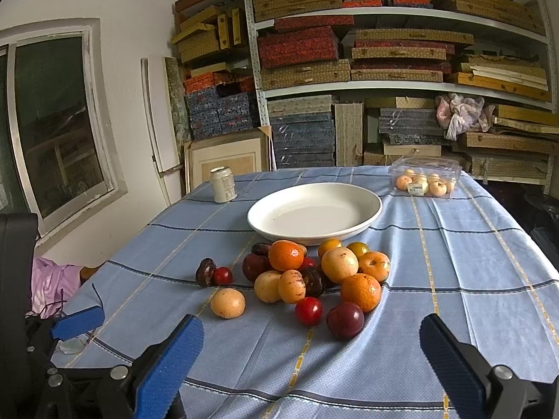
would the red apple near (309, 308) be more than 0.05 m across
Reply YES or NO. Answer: NO.
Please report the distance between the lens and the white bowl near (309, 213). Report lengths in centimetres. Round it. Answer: 53 cm.
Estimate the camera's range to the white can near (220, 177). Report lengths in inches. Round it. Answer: 25 in.
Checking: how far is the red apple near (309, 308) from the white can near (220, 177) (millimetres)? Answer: 482 mm.
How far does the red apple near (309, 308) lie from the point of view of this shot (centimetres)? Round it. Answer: 29 cm.
